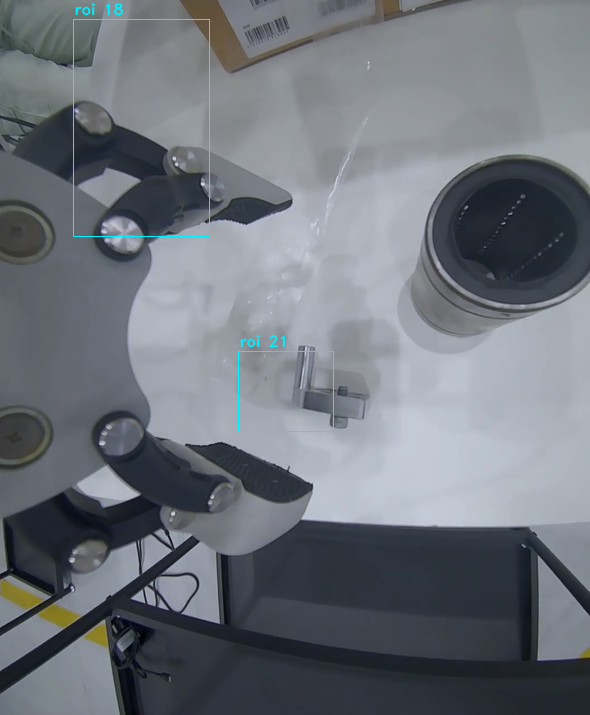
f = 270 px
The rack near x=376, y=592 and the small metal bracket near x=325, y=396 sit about seventy-seven centimetres from each other.
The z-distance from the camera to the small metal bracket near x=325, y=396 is thirteen centimetres.
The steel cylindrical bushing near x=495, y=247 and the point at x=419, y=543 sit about seventy-four centimetres from each other.
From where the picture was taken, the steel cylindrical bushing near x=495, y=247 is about twelve centimetres away.
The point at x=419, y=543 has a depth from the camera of sixty-one centimetres.
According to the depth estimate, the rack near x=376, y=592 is sixty-one centimetres from the camera.
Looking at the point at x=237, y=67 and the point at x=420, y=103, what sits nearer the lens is the point at x=420, y=103.
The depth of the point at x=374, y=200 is sixteen centimetres.
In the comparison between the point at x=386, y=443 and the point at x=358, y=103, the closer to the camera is the point at x=386, y=443.
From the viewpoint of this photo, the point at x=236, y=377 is eighteen centimetres away.
